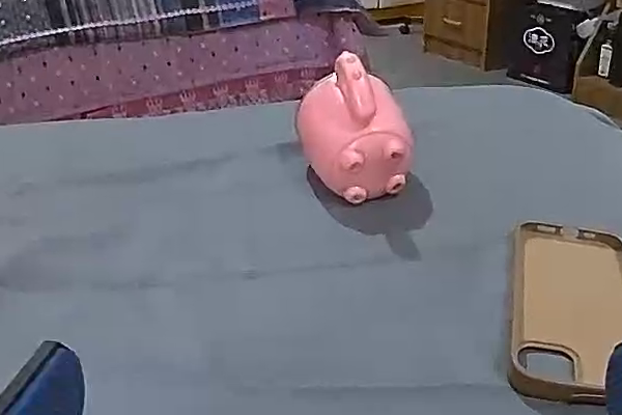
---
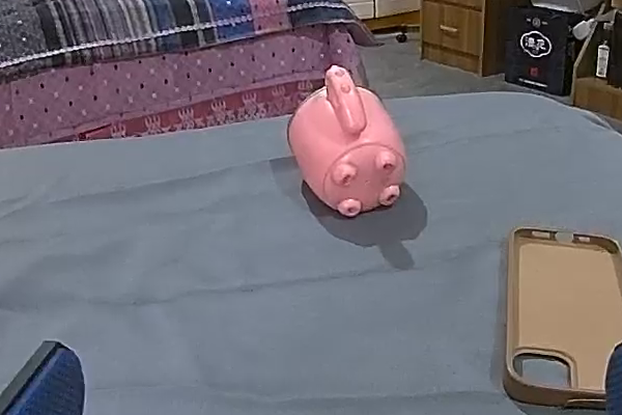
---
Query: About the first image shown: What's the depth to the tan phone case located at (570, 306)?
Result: 33.3 centimetres.
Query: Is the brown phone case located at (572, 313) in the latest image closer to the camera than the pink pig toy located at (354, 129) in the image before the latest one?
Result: Yes.
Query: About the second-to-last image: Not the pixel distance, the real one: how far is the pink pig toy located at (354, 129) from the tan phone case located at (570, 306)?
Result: 18.0 centimetres.
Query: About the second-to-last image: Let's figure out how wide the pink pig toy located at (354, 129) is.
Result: 7.5 centimetres.
